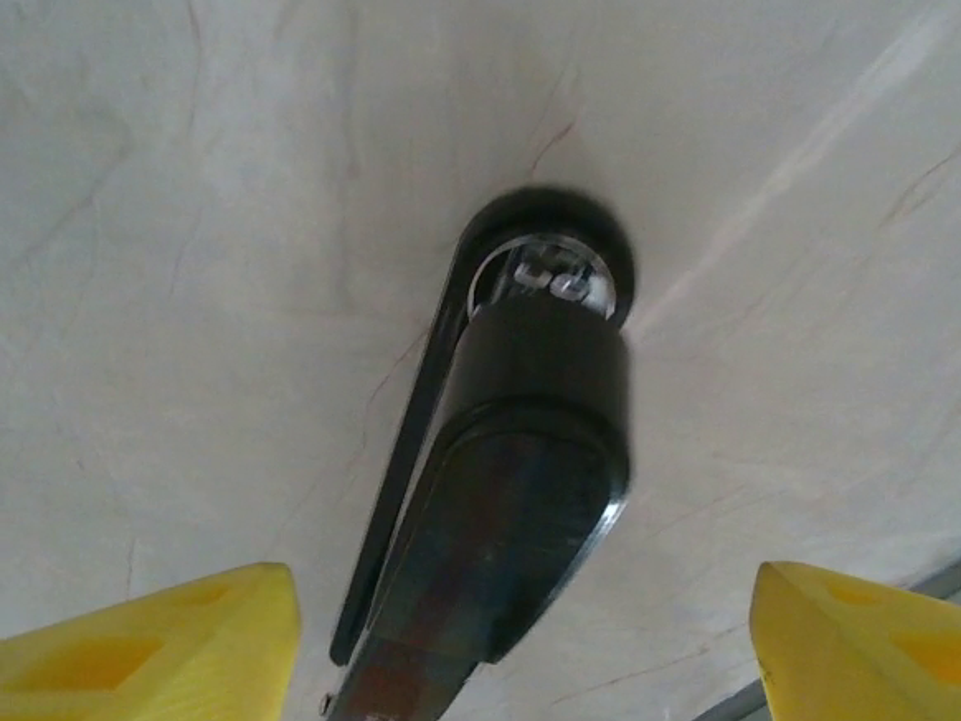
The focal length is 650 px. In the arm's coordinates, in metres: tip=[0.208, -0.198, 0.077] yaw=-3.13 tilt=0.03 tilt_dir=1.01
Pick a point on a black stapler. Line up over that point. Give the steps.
Black stapler: at (512, 499)
Spot straight below the gripper: (524, 582)
Error right in the image ≈ -0.002 m
Error up in the image ≈ 0.018 m
Image right, in the arm's axes = (cos(yaw), sin(yaw)) = (cos(-3.13), sin(-3.13)) = (-1.000, -0.012)
Image up, in the arm's axes = (-sin(yaw), cos(yaw)) = (0.012, -1.000)
Move = error right * image right + error up * image up = -0.002 * (-1.000, -0.012) + 0.018 * (0.012, -1.000) = (0.002, -0.018) m
New position = tip + move = (0.208, -0.198) + (0.002, -0.018) = (0.210, -0.216) m
Length of the move = sqrt(0.002^2 + (-0.018)^2) = 0.018 m
Lined up before the move (within 0.02 m)? 0.018 < 0.02, so yes
